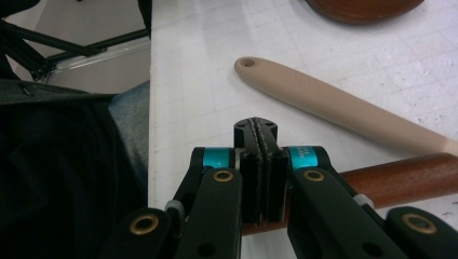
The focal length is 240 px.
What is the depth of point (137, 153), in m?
0.250
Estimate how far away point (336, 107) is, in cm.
13.4
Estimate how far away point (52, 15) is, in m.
1.734
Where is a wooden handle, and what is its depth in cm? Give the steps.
Location: (304, 92)
Edge pixels: (339, 124), (352, 95)
Apparent size = √((352 − 339)² + (124 − 95)²) = 32 px
True size ≈ 1.8 cm
Distance from the camera = focal length × true size ÷ apparent size = 240 × 1.8 ÷ 32 = 13.5 cm
